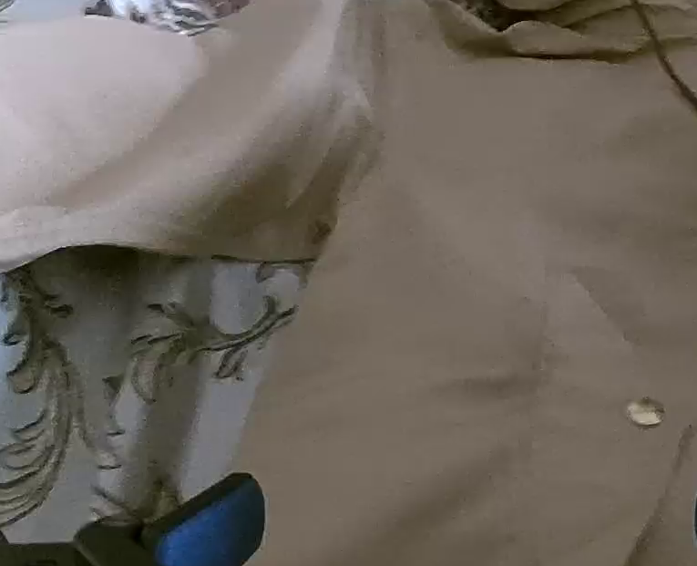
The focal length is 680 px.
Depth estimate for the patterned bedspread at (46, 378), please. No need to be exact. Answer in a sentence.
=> From the look of it, the patterned bedspread at (46, 378) is 10 inches from the camera.
